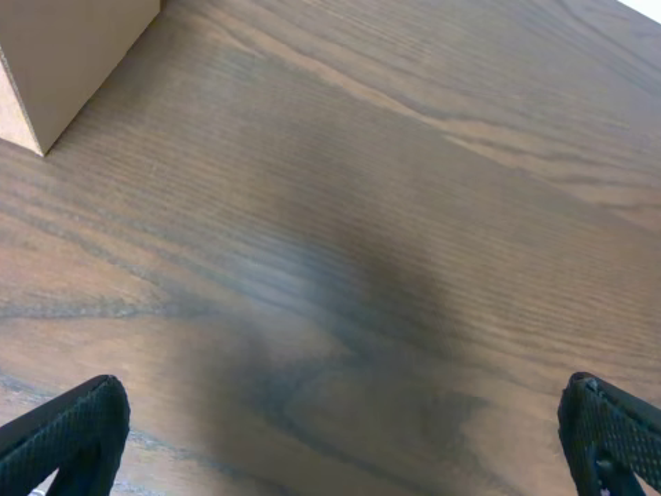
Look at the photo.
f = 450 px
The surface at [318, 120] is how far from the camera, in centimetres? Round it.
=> 30 centimeters
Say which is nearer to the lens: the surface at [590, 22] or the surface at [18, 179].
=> The surface at [18, 179]
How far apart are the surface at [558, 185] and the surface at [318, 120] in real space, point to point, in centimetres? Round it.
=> 20 centimeters
